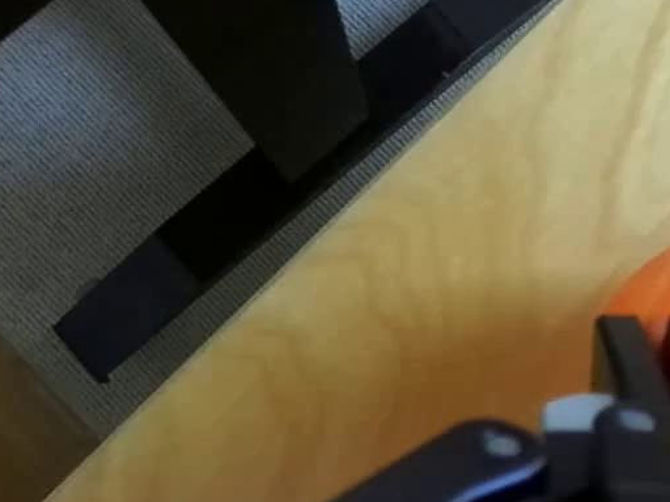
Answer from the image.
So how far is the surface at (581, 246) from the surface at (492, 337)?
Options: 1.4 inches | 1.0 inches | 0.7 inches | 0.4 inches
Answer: 1.4 inches
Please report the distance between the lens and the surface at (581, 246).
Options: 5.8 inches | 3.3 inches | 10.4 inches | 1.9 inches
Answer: 10.4 inches
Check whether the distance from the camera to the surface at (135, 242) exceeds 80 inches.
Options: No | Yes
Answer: No
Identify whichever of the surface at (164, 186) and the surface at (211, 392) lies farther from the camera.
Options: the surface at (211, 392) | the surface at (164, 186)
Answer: the surface at (164, 186)
